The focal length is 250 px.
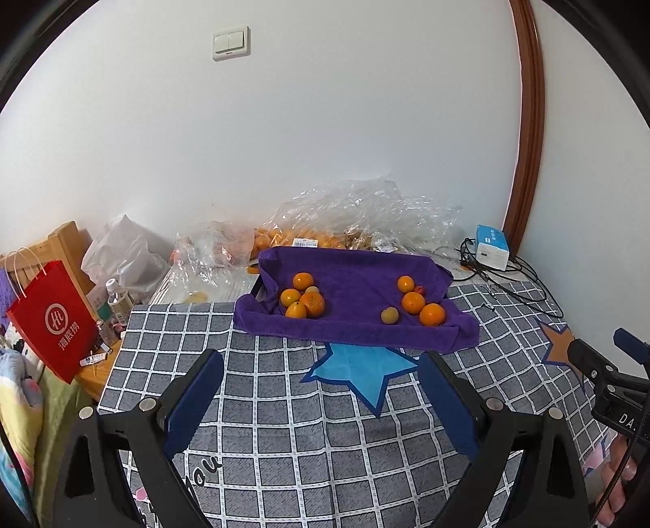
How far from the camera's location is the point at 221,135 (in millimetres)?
488

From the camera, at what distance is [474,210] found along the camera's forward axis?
61.2 centimetres

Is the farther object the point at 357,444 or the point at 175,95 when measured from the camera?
the point at 175,95

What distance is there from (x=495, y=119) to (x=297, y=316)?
28.47 inches

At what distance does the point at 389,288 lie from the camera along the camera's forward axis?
1.489 feet

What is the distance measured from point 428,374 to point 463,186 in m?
0.660

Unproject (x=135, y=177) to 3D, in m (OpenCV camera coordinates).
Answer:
(-0.518, -0.291, 0.513)

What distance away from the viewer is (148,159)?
0.491 m

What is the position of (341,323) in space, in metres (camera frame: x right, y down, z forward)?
(0.029, 0.058, 0.339)

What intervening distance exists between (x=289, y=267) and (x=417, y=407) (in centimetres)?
34.9

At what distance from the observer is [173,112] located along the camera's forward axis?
43.3 cm

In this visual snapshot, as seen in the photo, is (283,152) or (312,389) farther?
(283,152)

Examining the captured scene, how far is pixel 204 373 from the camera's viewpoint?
0.283ft

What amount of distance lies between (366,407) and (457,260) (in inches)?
17.15

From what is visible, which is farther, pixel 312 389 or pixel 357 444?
pixel 312 389

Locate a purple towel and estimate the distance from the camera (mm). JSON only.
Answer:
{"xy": [353, 293], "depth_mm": 445}

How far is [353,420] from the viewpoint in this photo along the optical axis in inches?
10.17

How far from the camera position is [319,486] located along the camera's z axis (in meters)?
0.192
